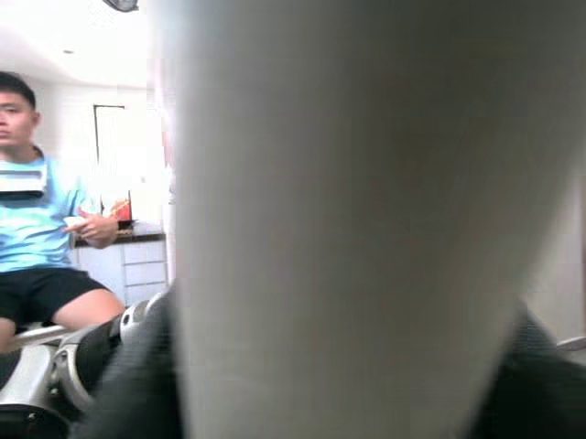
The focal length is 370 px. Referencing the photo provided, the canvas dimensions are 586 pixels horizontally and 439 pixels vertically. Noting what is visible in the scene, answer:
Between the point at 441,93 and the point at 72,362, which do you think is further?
the point at 72,362

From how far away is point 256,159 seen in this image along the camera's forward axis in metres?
0.049

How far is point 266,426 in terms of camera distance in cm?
6.1

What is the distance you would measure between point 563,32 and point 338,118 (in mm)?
27

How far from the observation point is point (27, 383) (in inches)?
10.58

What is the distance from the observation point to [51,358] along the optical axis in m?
0.284

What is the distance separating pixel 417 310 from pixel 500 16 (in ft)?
0.125

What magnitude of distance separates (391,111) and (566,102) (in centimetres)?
2.1

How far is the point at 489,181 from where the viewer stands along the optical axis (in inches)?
1.90

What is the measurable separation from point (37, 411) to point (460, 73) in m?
0.326

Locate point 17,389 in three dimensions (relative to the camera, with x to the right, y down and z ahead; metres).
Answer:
(-0.198, 0.125, 0.267)

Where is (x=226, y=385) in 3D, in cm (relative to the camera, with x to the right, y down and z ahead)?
(-1.1, 2.8, 6.0)

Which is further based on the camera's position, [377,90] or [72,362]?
[72,362]

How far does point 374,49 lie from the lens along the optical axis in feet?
0.145

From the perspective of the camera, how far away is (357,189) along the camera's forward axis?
0.048 metres

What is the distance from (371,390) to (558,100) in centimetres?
4.6

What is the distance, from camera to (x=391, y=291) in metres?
0.051

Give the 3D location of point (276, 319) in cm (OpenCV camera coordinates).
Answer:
(-0.3, 1.5, 5.5)

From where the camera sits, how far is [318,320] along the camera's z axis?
0.053 metres

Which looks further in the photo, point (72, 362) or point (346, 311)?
point (72, 362)
